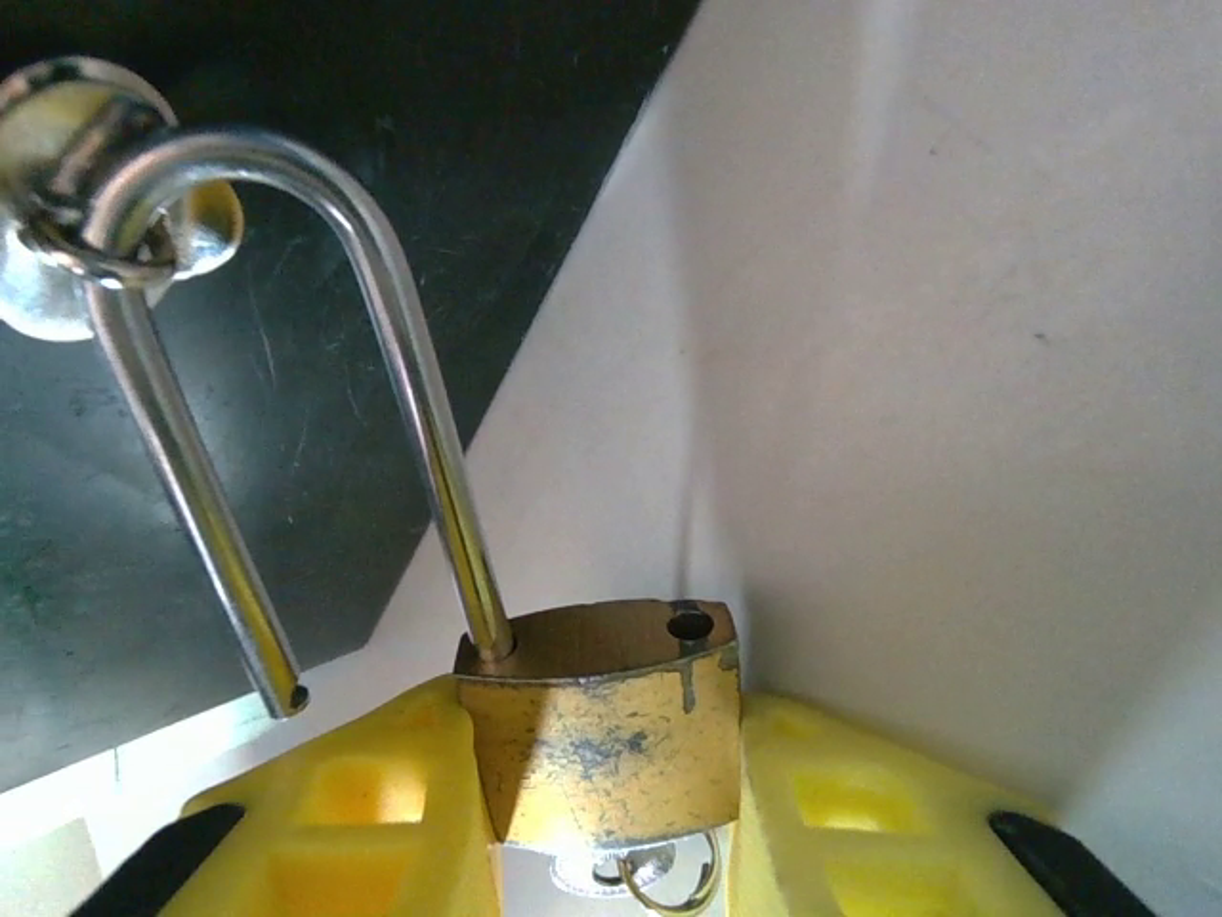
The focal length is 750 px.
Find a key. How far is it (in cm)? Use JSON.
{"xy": [608, 877], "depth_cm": 9.0}
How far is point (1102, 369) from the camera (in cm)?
6.2
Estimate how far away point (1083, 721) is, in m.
0.068
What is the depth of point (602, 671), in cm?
7.7
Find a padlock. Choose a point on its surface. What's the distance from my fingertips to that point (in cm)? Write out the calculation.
Where the fingertips would meet: at (617, 727), depth ≈ 9.4 cm
Padlock: at (602, 717), depth ≈ 7.7 cm
Forward = object depth − fingertip depth = 7.7 − 9.4 = -1.7 cm
Right of the fingertips ≈ -0.2 cm
Down from the fingertips ≈ -0.7 cm
Straight-line distance = √(forward² + right² + down²) = √((-1.7)² + (-0.2)² + (-0.7)²) = 1.8 cm
